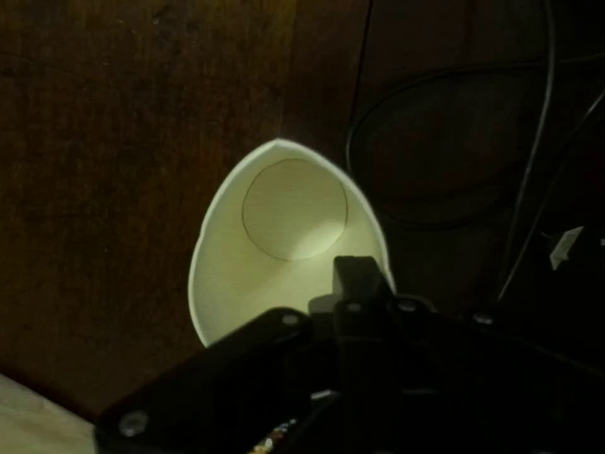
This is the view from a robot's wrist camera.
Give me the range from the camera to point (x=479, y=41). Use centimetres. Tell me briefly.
25.3 centimetres or so.
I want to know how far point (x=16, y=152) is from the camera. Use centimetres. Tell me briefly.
Roughly 26.0 centimetres.
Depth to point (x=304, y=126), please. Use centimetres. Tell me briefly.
About 26.0 centimetres from the camera.
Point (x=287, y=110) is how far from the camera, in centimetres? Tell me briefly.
I'd estimate 25.7 centimetres.
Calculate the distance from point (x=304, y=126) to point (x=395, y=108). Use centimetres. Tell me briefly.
They're about 5.2 centimetres apart.
